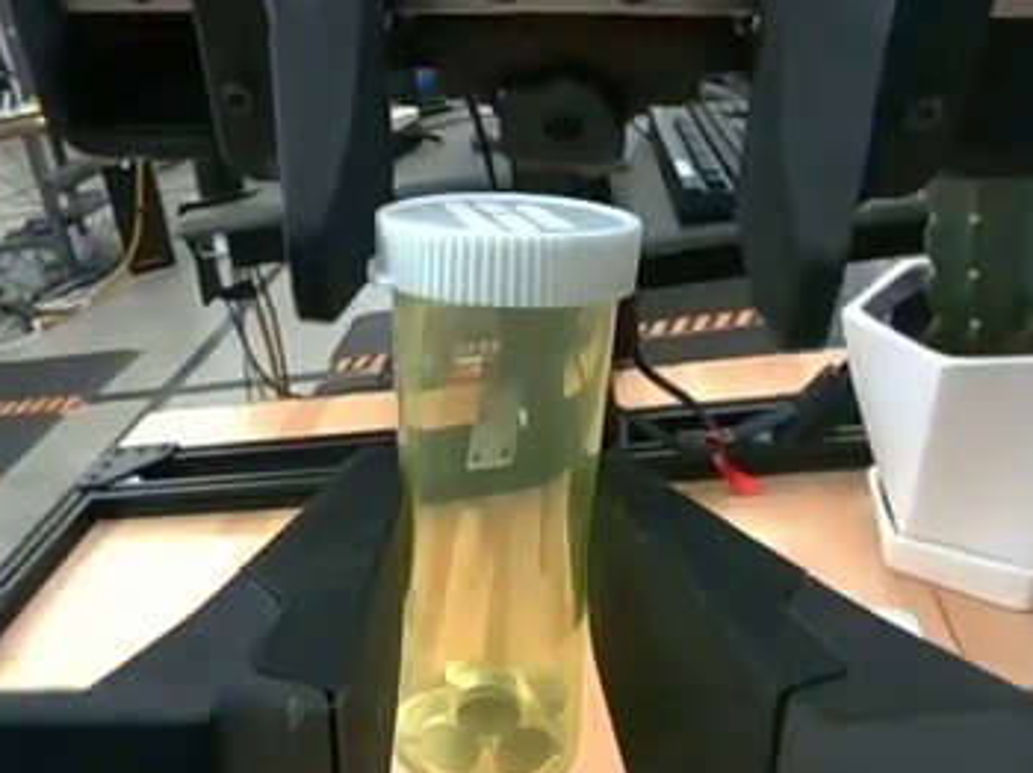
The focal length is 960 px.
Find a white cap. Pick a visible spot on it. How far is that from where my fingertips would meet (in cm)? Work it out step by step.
Where the fingertips would meet: at (495, 494), depth ≈ 11.0 cm
White cap: at (479, 249), depth ≈ 8.3 cm
Ahead = object depth - fingertip depth = 8.3 - 11.0 = -2.7 cm
Right of the fingertips ≈ -0.4 cm
Down from the fingertips ≈ -2.6 cm
Distance = √(ahead² + right² + down²) = √((-2.7)² + (-0.4)² + (-2.6)²) = 3.8 cm
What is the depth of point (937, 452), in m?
0.452
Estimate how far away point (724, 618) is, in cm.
6.7
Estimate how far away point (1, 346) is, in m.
3.822
